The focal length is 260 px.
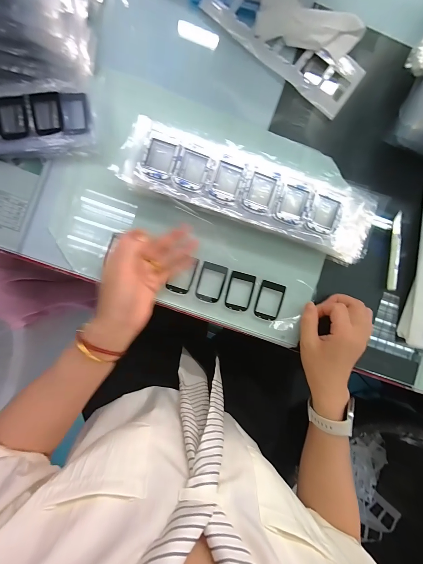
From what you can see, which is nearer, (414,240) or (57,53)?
(57,53)

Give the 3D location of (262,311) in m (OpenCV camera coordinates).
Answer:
(0.069, 0.040, 0.355)

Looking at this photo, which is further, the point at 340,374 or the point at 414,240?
the point at 414,240

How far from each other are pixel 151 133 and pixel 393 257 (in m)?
0.359

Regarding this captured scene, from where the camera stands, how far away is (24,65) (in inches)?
12.35

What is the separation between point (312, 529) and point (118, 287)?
0.967 ft

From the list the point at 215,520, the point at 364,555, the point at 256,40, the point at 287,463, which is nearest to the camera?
the point at 215,520

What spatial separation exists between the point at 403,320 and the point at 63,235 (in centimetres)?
48.0

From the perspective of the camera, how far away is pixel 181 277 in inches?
13.69

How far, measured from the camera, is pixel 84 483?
0.690 feet

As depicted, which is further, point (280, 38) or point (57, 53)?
point (280, 38)

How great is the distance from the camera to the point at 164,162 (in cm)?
30.2

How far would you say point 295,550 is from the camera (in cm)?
21.6

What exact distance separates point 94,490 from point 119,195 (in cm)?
32.7

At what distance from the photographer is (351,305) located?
1.081ft

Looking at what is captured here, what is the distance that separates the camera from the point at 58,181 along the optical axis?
0.340 metres

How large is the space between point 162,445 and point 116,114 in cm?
38.9

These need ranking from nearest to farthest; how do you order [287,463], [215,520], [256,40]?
[215,520], [256,40], [287,463]

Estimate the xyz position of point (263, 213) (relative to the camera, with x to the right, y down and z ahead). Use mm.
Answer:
(62, -83, 312)

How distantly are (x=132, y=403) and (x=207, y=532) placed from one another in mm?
197

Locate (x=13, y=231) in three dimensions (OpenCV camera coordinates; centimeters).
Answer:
(-25.6, -6.5, 33.7)

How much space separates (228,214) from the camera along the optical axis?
310 millimetres

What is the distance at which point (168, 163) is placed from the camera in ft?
0.992
